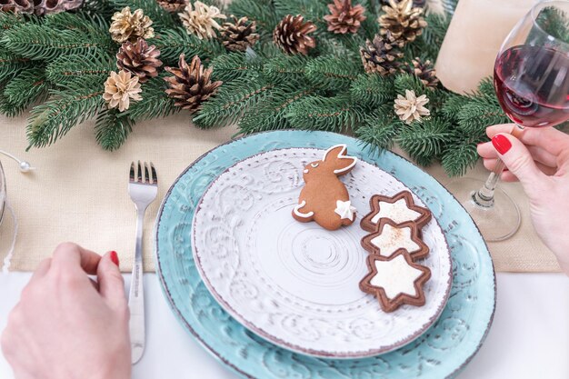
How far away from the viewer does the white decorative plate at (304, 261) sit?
roughly 0.691m

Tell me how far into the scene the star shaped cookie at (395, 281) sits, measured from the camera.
roughly 0.672m

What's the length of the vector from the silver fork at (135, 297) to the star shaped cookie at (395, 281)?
roughly 0.211m

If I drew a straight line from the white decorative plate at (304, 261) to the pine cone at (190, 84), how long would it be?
roughly 0.234m

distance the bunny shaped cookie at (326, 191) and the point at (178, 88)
roughly 0.193m

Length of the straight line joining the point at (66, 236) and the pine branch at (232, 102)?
roughly 0.213m

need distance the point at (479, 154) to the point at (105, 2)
roughly 0.415m

